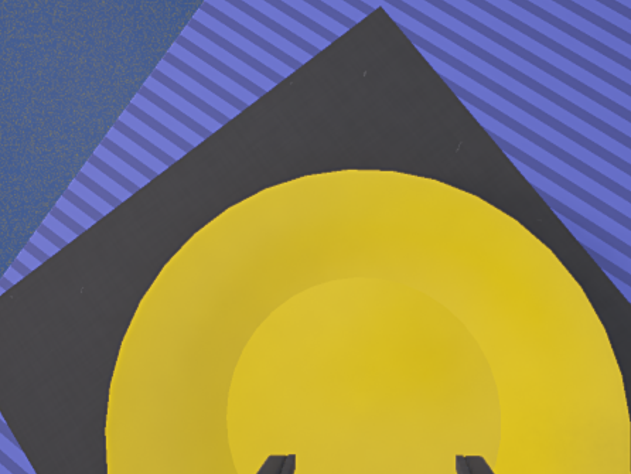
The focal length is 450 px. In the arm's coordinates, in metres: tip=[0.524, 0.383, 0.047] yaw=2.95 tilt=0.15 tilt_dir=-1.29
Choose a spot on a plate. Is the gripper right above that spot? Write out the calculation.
Plate: at (368, 401)
Going straight down, the gripper lands at: (385, 407)
Gap right in the picture ≈ -0.006 m
Gap up in the picture ≈ 0.002 m
Picture right, in the arm's axes = (cos(yaw), sin(yaw)) = (cos(2.95), sin(2.95)) = (-0.982, 0.190)
Picture up, in the arm's axes = (-sin(yaw), cos(yaw)) = (-0.190, -0.982)
Move = gap right · picture right + gap up · picture up = -0.006 · (-0.982, 0.190) + 0.002 · (-0.190, -0.982) = (0.006, -0.003) m
Target = tip + move = (0.524, 0.383) + (0.006, -0.003) = (0.530, 0.380) m
Length of the move = √(0.006² + (-0.003)²) = 0.007 m
Lined up (within 0.02 m)? 0.007 < 0.02, so yes
